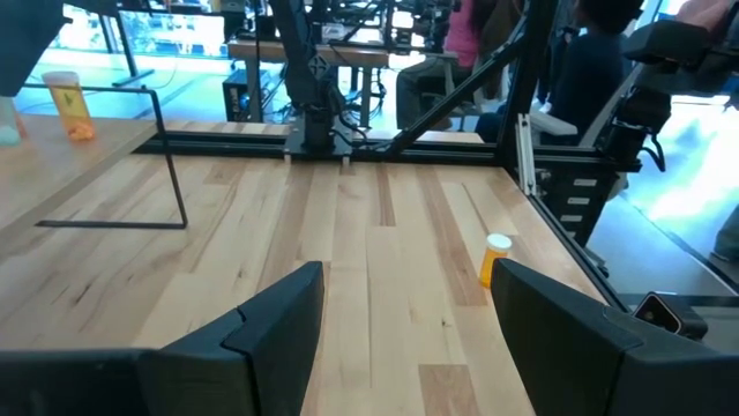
After the gripper moves 120 millimeters in its pointing direction, are the fingertips short of the point level with the white cap at x=499, y=242?
A) Yes
B) No
=> A
Considering only down and up in the image, which one backs the gripper off from the bottle at x=62, y=80?
A) down
B) up
=> A
For the bottle at x=62, y=80, the stationary target, which direction must the white cap at x=499, y=242 be moved horizontally in the image?
A) left
B) right
=> A
